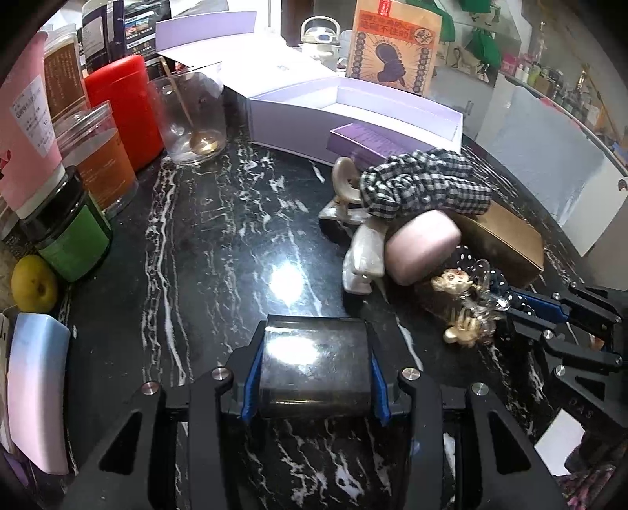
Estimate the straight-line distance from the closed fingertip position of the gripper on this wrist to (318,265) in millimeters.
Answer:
44

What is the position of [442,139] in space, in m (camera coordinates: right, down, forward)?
(0.208, -0.203, 0.307)

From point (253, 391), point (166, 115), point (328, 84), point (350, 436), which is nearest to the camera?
point (253, 391)

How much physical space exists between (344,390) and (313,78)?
15.16 inches

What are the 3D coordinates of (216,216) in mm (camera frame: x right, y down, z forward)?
(-78, -40, 181)

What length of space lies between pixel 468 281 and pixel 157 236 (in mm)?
223

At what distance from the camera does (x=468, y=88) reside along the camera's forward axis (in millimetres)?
1396

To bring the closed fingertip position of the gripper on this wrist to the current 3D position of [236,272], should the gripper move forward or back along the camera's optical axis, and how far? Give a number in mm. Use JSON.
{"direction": "forward", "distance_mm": 20}

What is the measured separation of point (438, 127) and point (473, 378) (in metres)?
0.365

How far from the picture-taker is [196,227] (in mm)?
173

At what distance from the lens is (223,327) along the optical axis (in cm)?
12.8

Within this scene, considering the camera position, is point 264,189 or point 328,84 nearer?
point 264,189

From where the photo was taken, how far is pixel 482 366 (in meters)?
0.116

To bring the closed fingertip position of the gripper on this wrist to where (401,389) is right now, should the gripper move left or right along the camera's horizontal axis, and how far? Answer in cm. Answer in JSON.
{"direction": "right", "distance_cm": 3.1}

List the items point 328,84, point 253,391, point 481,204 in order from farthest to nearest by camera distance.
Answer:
point 328,84 → point 481,204 → point 253,391

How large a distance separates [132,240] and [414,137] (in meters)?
0.252

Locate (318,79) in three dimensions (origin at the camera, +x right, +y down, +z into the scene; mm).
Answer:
(9, -285, 289)

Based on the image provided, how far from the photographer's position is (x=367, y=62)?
302mm

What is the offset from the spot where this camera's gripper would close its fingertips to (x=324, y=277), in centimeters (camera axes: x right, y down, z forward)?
(0.7, -2.7, 2.1)

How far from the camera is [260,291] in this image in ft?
0.472

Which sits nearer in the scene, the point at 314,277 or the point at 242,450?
the point at 242,450

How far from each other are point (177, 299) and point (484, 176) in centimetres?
37.9

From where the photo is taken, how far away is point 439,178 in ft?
0.379

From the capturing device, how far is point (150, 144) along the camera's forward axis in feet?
0.728

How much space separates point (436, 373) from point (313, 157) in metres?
0.222

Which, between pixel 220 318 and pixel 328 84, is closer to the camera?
pixel 220 318

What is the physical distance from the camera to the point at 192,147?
209 millimetres
